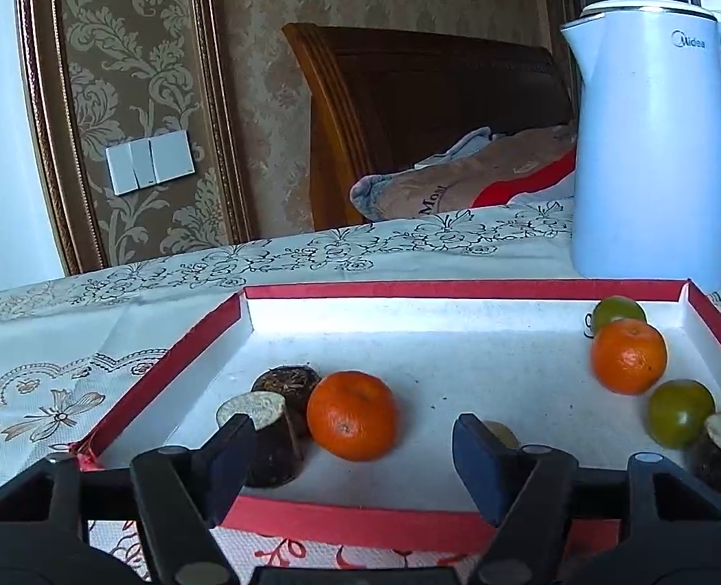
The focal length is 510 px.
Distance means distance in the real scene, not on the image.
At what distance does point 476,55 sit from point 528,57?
558mm

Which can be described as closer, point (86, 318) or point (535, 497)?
point (535, 497)

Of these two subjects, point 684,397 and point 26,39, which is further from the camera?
point 26,39

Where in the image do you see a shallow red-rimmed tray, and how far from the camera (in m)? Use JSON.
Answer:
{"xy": [498, 289], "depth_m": 0.329}

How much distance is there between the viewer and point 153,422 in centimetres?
25.8

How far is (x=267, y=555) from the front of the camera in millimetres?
188

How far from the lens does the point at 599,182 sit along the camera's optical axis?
37.3cm

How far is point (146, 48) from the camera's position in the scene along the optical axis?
2.732ft

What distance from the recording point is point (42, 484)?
7.9cm

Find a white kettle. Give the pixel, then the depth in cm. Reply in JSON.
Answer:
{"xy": [659, 140], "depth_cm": 32.9}

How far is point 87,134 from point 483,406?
82.3 centimetres

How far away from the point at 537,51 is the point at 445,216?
6.859 feet

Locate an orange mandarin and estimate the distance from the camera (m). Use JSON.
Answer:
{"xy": [351, 415], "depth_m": 0.221}

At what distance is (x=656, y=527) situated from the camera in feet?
0.209

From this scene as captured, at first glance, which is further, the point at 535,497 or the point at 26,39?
the point at 26,39

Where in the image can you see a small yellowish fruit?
[501, 433]

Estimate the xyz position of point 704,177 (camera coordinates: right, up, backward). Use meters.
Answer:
(0.267, 0.090, -0.329)

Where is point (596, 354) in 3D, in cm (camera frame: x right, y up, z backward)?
(12.7, -3.3, -25.5)

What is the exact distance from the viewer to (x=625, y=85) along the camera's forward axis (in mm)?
329

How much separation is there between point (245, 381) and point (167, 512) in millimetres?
243

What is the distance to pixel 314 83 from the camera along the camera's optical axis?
44.38 inches
